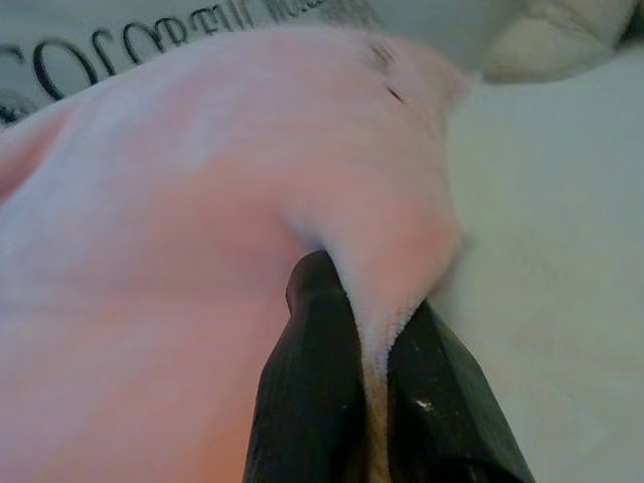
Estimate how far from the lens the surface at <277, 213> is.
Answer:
10 cm
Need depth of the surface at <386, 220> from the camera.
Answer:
8 cm
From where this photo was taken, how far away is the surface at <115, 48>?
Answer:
40 cm
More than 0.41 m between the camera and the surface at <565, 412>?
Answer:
No
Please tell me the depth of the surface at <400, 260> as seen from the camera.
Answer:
7 cm
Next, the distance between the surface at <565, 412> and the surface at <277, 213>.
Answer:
25 cm
